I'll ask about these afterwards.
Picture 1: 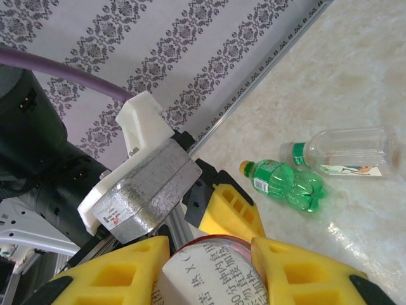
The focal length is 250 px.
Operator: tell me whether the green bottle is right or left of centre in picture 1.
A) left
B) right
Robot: B
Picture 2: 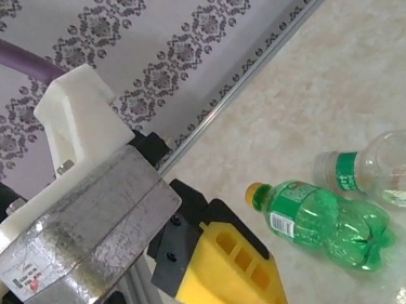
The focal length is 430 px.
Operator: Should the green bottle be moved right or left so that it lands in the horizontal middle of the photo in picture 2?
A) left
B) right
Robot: A
